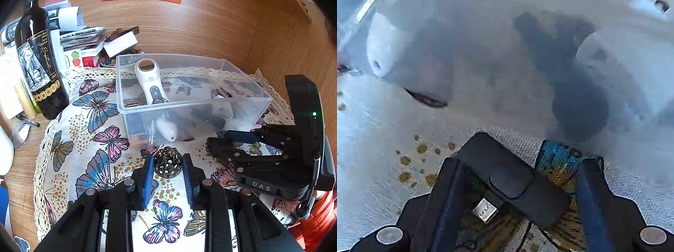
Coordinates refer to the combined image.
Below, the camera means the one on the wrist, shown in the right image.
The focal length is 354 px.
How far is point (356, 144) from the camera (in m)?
0.13
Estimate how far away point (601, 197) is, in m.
0.10
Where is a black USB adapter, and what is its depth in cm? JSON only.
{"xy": [513, 180], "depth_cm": 11.3}
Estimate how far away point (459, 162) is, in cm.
11.2
